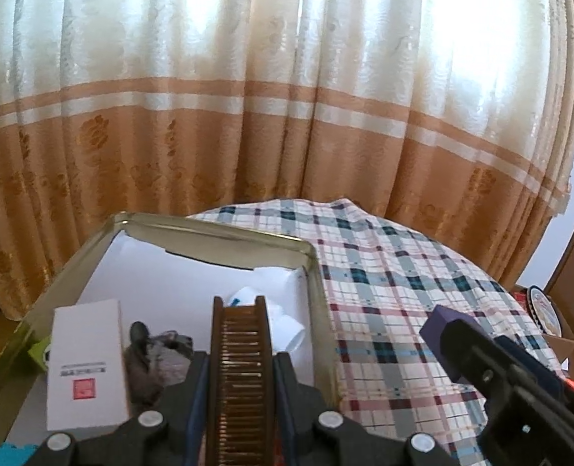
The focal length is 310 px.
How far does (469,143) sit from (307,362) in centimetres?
69.3

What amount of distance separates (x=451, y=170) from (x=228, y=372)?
0.756m

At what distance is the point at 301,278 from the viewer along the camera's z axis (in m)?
0.292

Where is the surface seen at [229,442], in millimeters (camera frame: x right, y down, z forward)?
(-17, 67, 81)

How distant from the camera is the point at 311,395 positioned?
0.085 metres

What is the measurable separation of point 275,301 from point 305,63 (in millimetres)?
453

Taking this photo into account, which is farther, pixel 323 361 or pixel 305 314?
pixel 305 314

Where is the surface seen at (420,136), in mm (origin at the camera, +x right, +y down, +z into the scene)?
(288, -213, 590)

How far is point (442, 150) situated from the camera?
0.658m

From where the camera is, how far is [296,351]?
21.9cm

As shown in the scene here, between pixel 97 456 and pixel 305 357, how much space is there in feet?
0.586

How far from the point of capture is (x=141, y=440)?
0.183ft

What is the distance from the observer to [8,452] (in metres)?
0.069

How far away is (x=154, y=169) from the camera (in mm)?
557

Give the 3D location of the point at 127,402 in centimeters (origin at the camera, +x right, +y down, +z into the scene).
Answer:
(-6.8, 7.2, 10.4)

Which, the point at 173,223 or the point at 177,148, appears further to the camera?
the point at 177,148

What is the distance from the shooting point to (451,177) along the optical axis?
690 millimetres

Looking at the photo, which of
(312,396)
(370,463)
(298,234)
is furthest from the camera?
(298,234)

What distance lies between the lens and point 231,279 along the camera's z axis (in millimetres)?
282

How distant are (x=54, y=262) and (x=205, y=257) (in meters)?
0.639

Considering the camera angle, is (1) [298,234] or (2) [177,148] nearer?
(1) [298,234]

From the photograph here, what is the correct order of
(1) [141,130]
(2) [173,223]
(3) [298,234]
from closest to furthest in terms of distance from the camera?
(2) [173,223] < (3) [298,234] < (1) [141,130]
